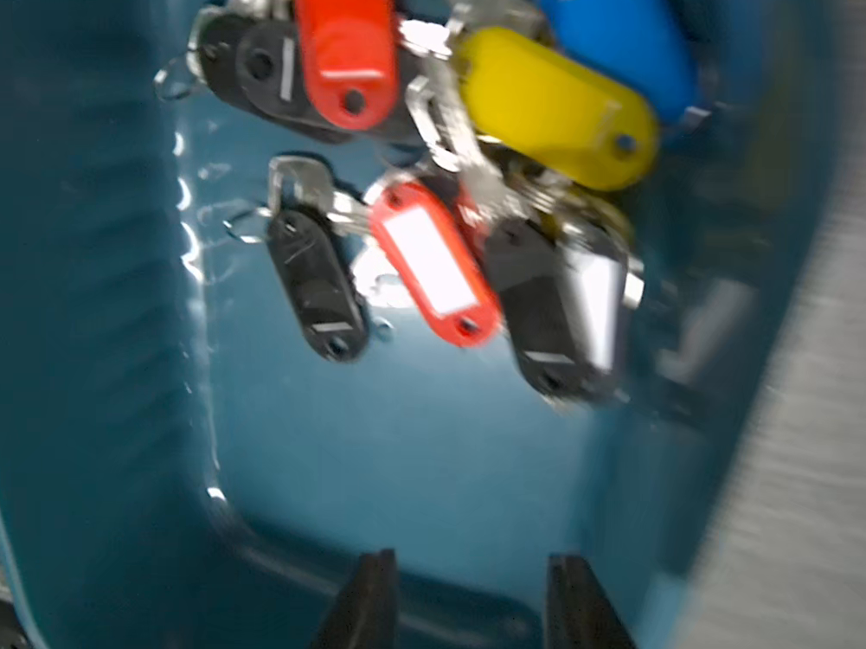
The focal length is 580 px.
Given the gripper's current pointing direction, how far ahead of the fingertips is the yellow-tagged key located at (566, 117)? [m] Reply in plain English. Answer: In the pointing direction, the distance still to close between the jaws and the yellow-tagged key located at (566, 117) is 0.060 metres.
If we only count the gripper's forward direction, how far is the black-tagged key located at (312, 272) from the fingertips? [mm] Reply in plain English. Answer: Along the tool axis, the black-tagged key located at (312, 272) sits beyond the tool tip by 77 millimetres.
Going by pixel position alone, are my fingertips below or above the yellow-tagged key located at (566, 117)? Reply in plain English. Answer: The fingertips appear below the yellow-tagged key located at (566, 117) in the picture.
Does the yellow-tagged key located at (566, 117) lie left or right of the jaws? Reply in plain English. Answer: Relative to my fingers, the yellow-tagged key located at (566, 117) is on my right.
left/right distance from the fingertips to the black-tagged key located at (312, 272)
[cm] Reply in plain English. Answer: Centering the tool tip on the black-tagged key located at (312, 272) calls for a sideways translation of 4.9 centimetres left.
